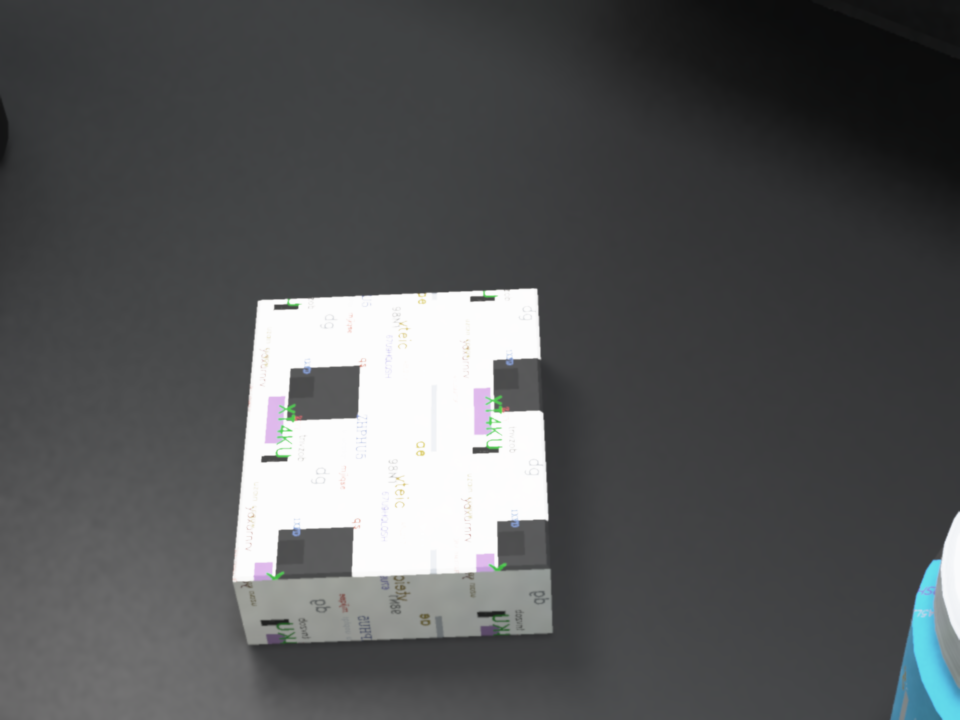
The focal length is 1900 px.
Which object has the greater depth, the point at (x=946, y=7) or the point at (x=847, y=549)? point at (x=946, y=7)
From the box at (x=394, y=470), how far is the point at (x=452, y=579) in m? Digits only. 0.034
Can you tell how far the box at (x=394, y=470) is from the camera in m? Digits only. 0.458
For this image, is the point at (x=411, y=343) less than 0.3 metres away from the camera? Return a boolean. False
